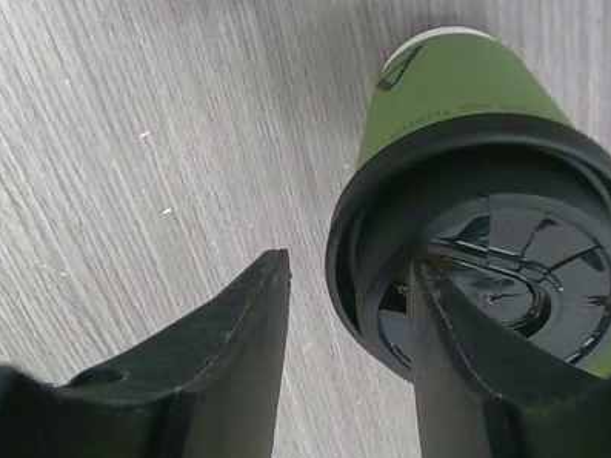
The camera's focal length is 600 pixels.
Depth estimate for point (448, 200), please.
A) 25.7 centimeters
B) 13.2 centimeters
B) 13.2 centimeters

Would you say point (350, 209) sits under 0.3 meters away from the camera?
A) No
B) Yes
B) Yes

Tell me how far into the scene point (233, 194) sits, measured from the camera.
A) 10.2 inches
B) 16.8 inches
A) 10.2 inches

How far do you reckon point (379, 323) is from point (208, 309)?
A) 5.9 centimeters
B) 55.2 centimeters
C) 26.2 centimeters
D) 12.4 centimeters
A) 5.9 centimeters

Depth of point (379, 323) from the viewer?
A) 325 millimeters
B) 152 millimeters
B) 152 millimeters

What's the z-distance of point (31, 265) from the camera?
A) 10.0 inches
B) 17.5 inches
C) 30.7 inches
A) 10.0 inches

